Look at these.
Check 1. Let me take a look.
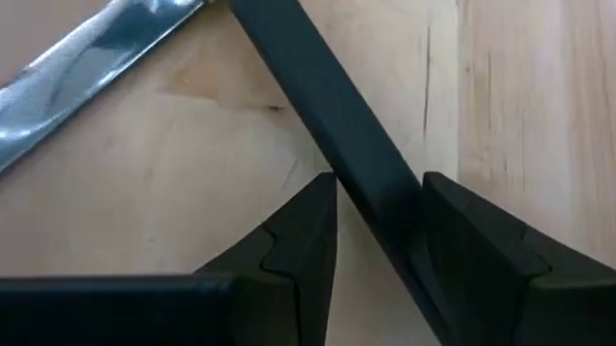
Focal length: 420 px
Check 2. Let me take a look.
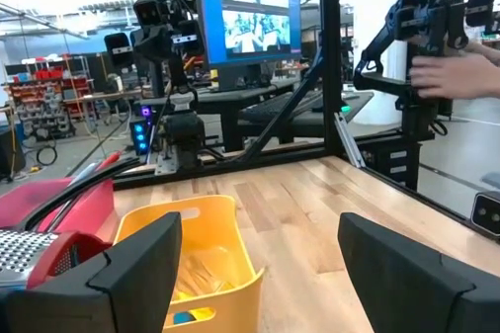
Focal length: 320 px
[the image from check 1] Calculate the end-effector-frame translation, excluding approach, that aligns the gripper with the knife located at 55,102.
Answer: Left 7.9 centimeters / up 2.5 centimeters.
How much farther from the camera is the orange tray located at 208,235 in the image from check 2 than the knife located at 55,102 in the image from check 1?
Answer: 34.3 centimeters.
